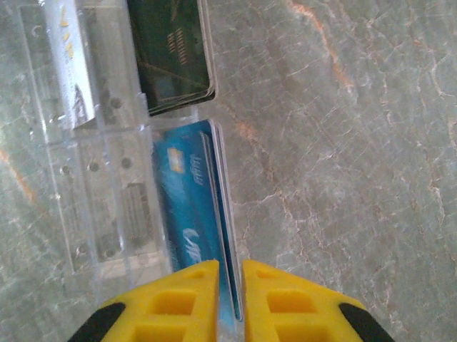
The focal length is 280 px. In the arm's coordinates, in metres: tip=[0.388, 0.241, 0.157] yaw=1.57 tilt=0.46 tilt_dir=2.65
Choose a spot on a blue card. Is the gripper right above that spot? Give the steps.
Blue card: pixel (187, 214)
Going straight down, the gripper lands at: (220, 252)
Gap right in the picture ≈ -0.012 m
Gap up in the picture ≈ 0.012 m
Picture right, in the arm's axes = (cos(yaw), sin(yaw)) = (cos(1.57), sin(1.57)) = (0.001, 1.000)
Picture up, in the arm's axes = (-sin(yaw), cos(yaw)) = (-1.000, 0.001)
Move = gap right × picture right + gap up × picture up = -0.012 × (0.001, 1.000) + 0.012 × (-1.000, 0.001) = (-0.012, -0.012) m
Goal = tip + move = (0.388, 0.241) + (-0.012, -0.012) = (0.376, 0.229) m
Length of the move = √((-0.012)² + (-0.012)²) = 0.017 m
Lined up (within 0.02 m)? 0.017 < 0.02, so yes
